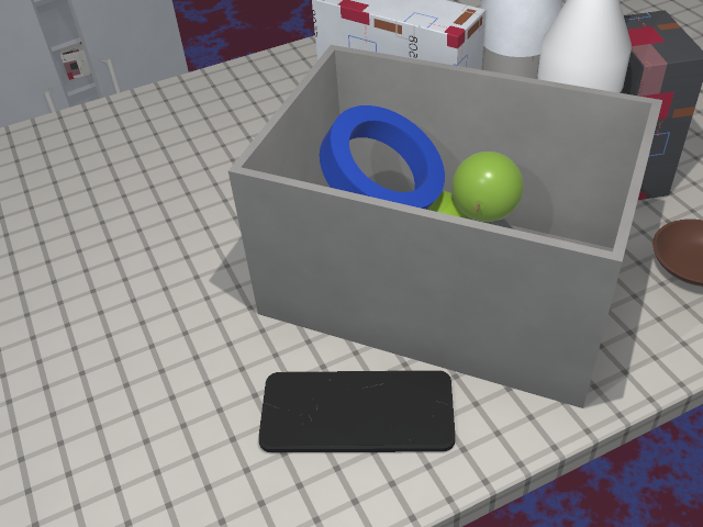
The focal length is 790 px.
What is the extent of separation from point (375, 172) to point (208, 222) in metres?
0.183

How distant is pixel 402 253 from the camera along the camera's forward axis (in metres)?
0.604

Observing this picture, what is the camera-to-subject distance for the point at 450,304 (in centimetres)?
62.3

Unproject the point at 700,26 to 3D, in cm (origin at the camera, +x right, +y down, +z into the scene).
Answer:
(46.6, -31.6, 105.7)

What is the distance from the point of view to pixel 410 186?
81.8cm

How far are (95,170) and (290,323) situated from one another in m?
0.339

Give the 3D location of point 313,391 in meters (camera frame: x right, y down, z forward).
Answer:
(-0.032, 0.107, 0.663)

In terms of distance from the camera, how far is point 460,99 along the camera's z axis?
72.1 centimetres

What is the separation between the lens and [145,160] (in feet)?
3.003

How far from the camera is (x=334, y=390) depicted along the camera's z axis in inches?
26.09

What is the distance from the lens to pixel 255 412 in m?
0.661

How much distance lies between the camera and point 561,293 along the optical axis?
567 mm

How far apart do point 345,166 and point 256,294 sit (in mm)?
153

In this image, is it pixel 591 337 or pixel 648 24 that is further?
pixel 648 24

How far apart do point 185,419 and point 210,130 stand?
0.413 meters

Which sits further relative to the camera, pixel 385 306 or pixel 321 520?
pixel 385 306
